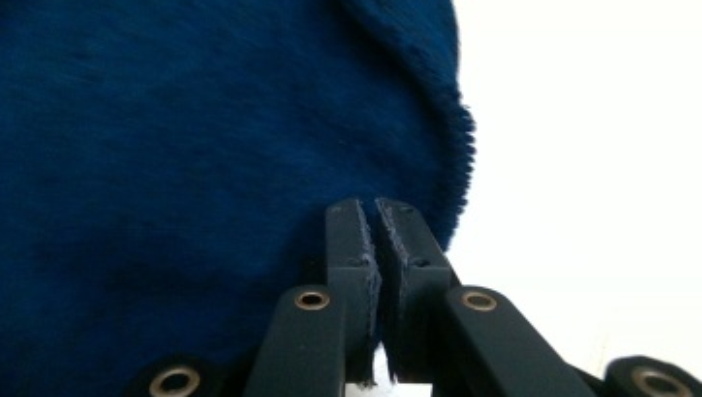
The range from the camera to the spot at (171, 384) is 6 centimetres.
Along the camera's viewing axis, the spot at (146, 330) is 10 centimetres out.
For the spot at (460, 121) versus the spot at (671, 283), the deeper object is the spot at (671, 283).
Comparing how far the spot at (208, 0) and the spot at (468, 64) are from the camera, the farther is the spot at (468, 64).
